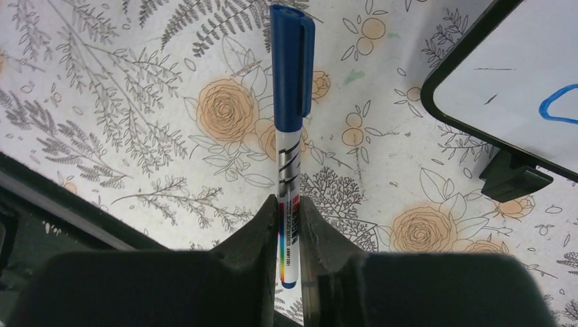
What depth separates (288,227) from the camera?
0.448ft

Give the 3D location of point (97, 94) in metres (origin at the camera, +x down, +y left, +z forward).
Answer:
(-0.048, 0.130, 0.195)

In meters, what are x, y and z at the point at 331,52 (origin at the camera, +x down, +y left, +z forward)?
(-0.065, -0.023, 0.167)

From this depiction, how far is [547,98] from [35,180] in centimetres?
31.4

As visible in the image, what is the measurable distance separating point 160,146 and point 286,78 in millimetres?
134

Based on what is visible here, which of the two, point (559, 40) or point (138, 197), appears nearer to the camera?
point (559, 40)

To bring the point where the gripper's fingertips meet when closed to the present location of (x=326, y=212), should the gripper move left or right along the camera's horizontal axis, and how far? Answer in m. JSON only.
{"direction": "right", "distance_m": 0.023}

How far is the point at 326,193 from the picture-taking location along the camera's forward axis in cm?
18.9

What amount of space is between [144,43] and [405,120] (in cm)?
16.5

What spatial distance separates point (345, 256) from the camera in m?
0.075

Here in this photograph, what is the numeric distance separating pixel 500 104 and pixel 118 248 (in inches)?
10.23

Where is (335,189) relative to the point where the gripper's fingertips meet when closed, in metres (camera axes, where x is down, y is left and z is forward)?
(-0.004, -0.029, 0.038)

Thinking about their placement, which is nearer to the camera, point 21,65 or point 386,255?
point 386,255

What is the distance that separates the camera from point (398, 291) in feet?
0.102

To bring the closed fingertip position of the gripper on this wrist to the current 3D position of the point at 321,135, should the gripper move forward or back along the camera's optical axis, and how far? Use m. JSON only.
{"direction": "forward", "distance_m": 0.031}

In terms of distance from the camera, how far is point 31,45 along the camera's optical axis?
7.57 inches

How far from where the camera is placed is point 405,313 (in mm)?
30

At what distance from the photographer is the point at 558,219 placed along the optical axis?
17.2 cm

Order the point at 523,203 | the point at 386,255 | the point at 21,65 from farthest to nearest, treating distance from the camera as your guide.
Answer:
the point at 21,65 → the point at 523,203 → the point at 386,255

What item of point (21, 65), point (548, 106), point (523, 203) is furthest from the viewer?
point (21, 65)

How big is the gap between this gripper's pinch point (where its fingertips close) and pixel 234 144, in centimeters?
6.3

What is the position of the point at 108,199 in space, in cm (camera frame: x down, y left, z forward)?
(2.4, 13.5, 21.5)

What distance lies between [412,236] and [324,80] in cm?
11.3

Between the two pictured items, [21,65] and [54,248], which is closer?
[21,65]

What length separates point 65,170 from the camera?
0.214m

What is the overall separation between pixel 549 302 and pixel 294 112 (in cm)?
21.1

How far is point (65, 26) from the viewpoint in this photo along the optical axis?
7.32 inches
